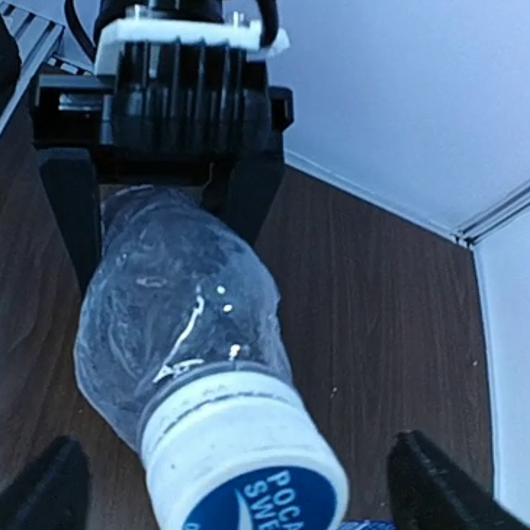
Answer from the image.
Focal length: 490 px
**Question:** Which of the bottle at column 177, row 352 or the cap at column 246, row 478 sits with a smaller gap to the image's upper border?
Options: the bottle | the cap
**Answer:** the bottle

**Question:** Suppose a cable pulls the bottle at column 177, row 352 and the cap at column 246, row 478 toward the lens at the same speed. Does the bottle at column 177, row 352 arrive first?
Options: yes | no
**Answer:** no

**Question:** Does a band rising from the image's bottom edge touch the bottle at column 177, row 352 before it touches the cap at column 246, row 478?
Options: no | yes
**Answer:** no

